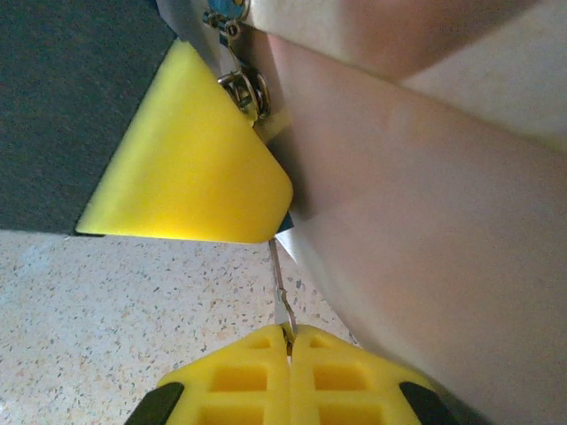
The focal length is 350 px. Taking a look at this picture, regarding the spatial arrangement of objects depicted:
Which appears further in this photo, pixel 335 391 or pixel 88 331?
pixel 88 331

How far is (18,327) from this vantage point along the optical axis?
0.249 meters

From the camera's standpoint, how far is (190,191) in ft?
0.199

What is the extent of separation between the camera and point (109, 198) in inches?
2.10

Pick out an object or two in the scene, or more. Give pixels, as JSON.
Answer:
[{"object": "key", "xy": [280, 292]}]

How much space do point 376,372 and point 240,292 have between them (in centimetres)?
13.5

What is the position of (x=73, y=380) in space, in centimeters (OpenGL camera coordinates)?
(-12.4, -9.7, -20.2)

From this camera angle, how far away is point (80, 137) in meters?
0.051

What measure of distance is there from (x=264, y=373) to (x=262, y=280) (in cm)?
12.4

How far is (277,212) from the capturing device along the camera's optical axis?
78 millimetres

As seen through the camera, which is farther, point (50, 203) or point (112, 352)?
point (112, 352)

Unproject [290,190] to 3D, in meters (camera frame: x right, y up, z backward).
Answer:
(0.001, 0.006, -0.080)

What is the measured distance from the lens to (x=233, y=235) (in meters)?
0.071

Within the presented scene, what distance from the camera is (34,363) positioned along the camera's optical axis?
0.728ft

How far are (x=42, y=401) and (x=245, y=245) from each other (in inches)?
5.88

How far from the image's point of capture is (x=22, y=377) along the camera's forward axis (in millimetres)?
218
